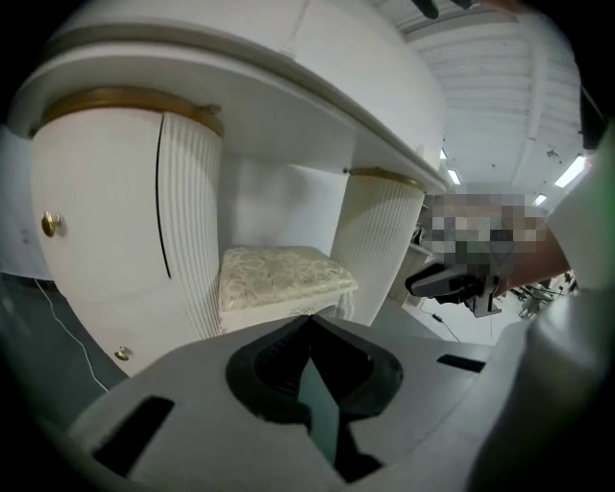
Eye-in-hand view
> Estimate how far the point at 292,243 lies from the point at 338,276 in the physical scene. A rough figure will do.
Approx. 48 centimetres.
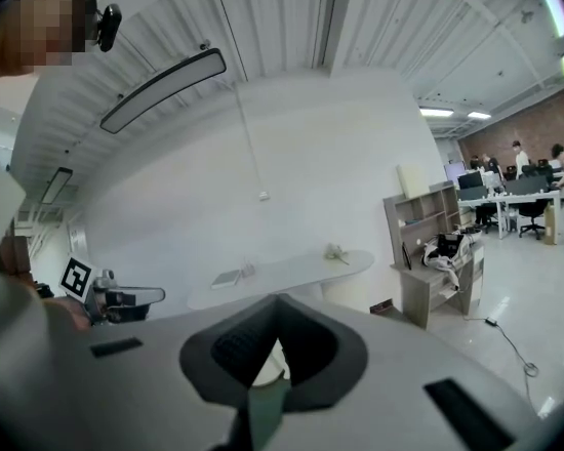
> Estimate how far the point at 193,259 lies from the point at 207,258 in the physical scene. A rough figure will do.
Approx. 16 centimetres.
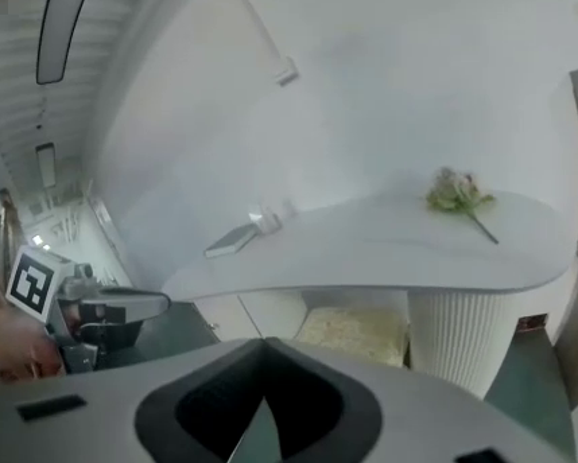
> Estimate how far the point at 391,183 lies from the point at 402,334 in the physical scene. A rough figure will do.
Approx. 54 centimetres.
